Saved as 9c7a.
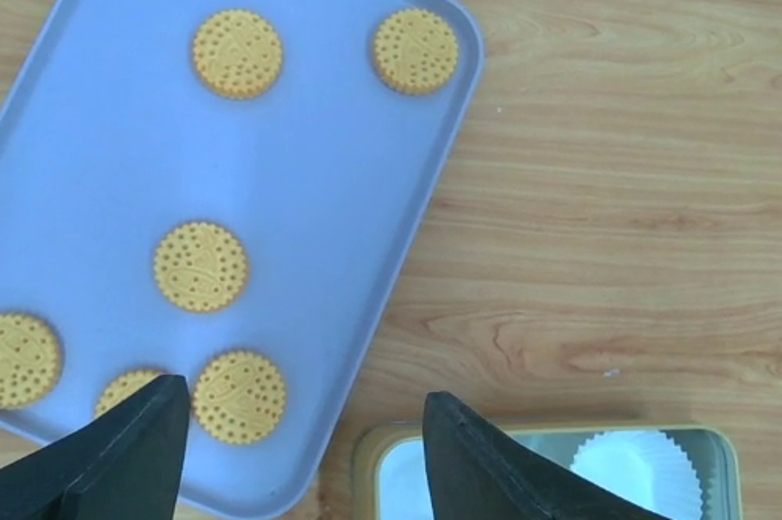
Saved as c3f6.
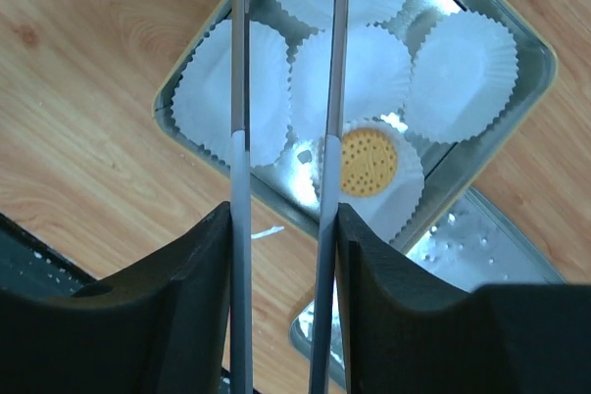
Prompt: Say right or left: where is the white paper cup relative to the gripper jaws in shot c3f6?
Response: Left.

